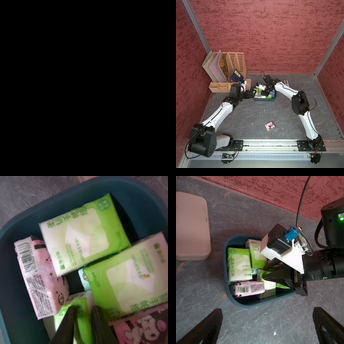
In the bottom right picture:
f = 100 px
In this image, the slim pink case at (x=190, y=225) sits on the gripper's left.
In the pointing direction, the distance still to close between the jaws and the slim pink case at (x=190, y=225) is 16.8 centimeters.
